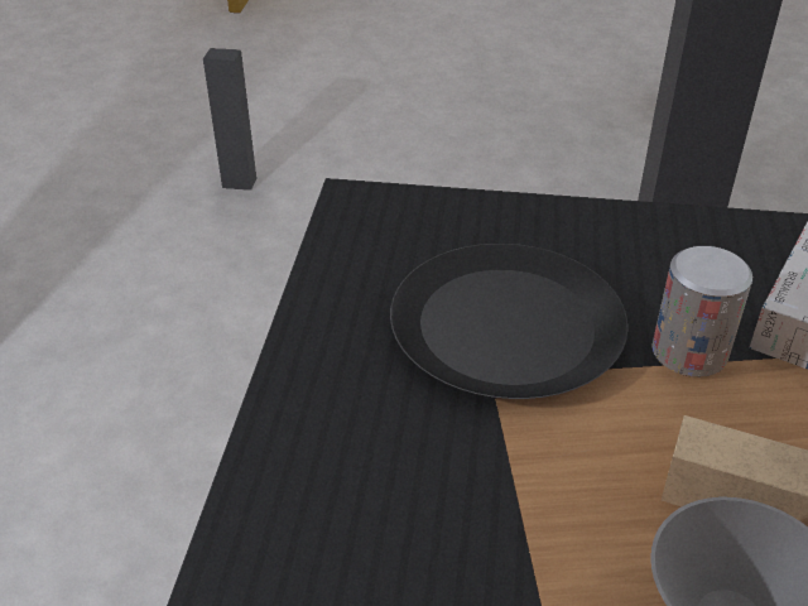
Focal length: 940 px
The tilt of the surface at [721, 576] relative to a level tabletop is 51 deg.
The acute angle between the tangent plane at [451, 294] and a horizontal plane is 0 deg.
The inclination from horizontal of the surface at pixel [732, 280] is 1 deg.
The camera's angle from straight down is 50 deg.
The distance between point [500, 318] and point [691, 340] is 0.19 m.
